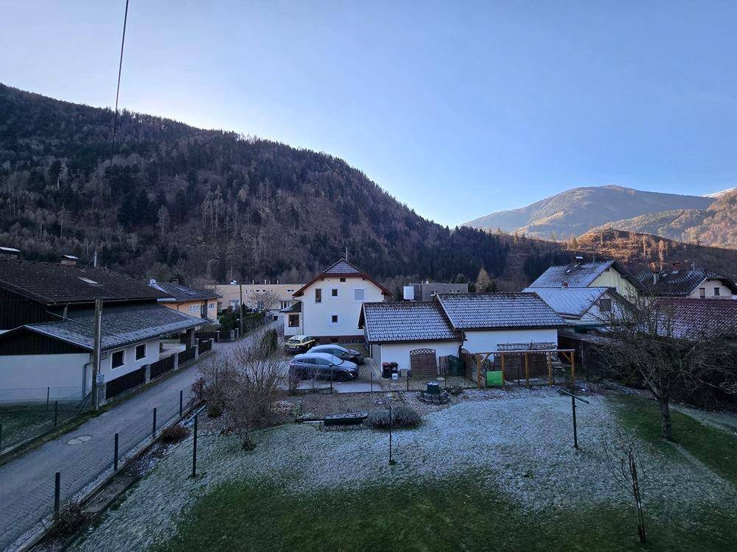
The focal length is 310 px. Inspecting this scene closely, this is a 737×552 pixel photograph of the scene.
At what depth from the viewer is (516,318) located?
66.7 ft

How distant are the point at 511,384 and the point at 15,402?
23.3 metres

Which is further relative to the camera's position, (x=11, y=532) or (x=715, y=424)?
(x=715, y=424)

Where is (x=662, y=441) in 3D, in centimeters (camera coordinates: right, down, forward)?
(914, 516, 978)

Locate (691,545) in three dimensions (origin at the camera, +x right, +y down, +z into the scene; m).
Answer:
(5.96, 4.97, 5.81)

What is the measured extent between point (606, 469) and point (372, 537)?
6.74 meters

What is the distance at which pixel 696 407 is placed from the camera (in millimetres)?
13094

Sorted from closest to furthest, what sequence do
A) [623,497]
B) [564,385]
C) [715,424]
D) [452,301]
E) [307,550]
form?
[307,550] → [623,497] → [715,424] → [564,385] → [452,301]

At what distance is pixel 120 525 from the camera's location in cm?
696

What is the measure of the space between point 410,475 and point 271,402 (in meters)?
6.03

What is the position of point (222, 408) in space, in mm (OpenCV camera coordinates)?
(-6187, 5626, 13320)

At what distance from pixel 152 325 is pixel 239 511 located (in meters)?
16.8

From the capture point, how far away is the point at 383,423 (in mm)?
11578

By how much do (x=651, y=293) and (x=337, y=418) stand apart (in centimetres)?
1488

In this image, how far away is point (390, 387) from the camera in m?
16.6

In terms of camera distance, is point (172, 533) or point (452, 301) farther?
point (452, 301)

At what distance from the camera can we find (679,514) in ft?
22.0

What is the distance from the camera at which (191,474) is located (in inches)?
346

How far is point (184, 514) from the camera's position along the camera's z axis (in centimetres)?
714

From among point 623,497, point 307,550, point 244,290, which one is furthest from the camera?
point 244,290

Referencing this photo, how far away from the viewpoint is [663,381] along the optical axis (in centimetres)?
1022

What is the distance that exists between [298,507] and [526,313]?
18.4 m
